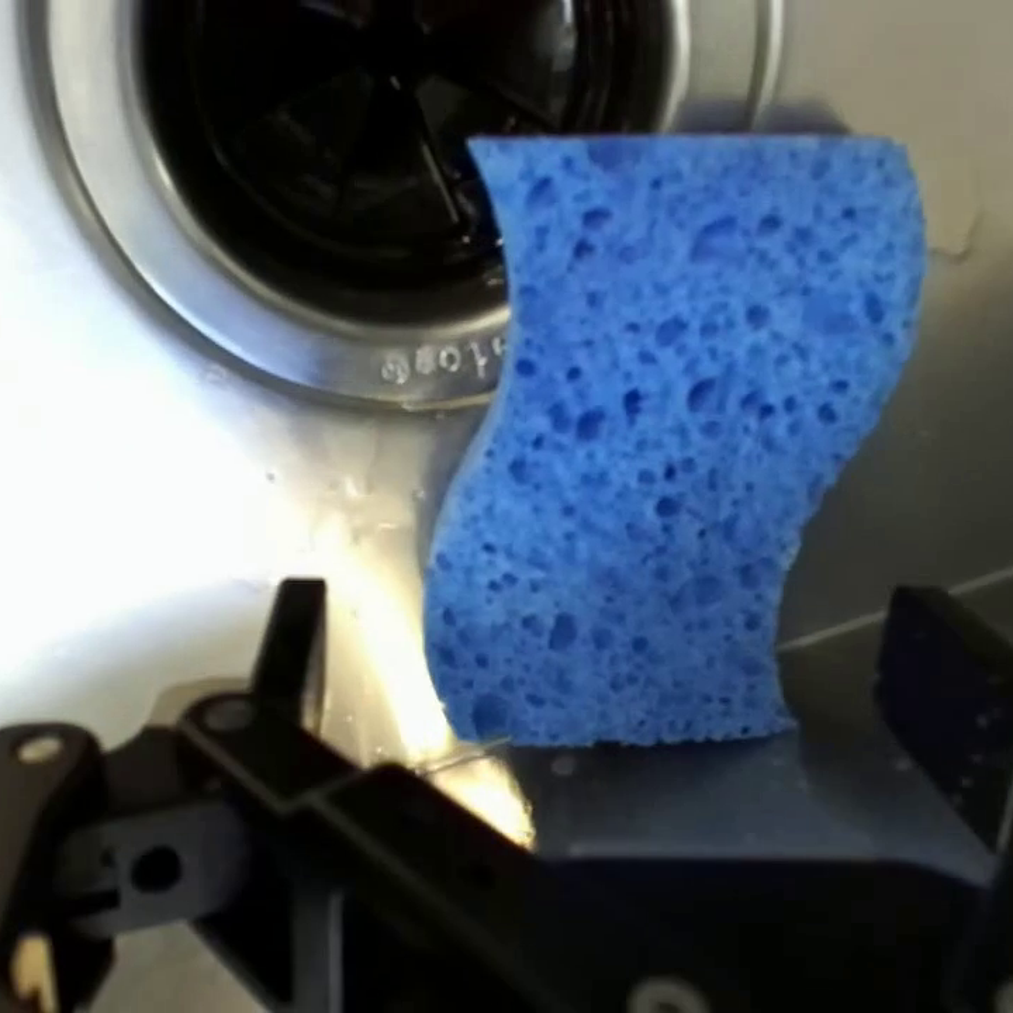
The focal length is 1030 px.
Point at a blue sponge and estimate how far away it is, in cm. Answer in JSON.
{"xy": [716, 255], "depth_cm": 16.2}
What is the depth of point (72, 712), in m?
0.228
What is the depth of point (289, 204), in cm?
20.1
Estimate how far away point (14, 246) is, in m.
0.176
